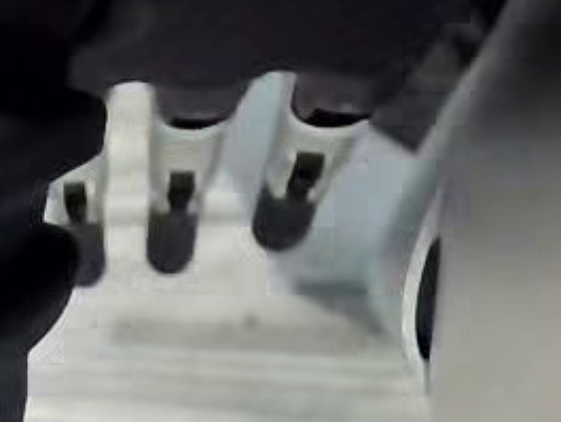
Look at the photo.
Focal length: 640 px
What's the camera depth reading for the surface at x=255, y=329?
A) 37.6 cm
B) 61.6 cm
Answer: B
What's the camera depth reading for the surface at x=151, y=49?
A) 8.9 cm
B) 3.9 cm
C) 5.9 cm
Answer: A
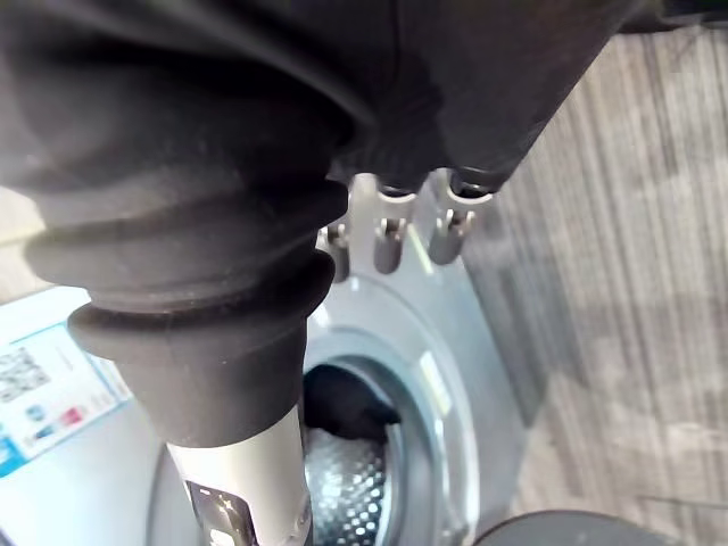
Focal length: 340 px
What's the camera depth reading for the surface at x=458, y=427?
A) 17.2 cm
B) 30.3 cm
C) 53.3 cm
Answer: C
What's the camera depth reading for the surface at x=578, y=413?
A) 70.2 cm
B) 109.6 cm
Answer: A
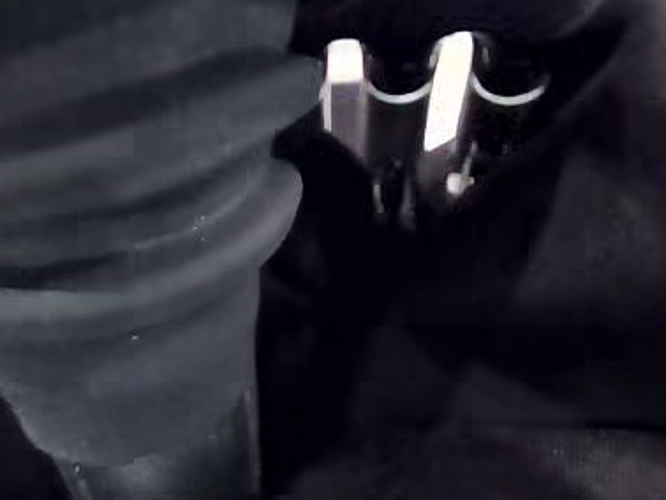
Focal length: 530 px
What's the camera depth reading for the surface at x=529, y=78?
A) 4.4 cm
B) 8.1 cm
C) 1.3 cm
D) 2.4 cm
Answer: B
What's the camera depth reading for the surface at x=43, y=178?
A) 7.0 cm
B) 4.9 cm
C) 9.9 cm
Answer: B
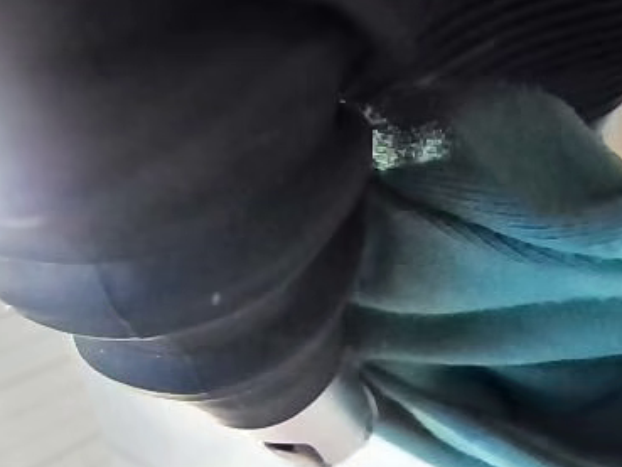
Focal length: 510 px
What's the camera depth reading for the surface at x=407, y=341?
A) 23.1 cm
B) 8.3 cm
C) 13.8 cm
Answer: B
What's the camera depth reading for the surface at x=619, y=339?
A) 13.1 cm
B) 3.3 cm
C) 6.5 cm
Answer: C
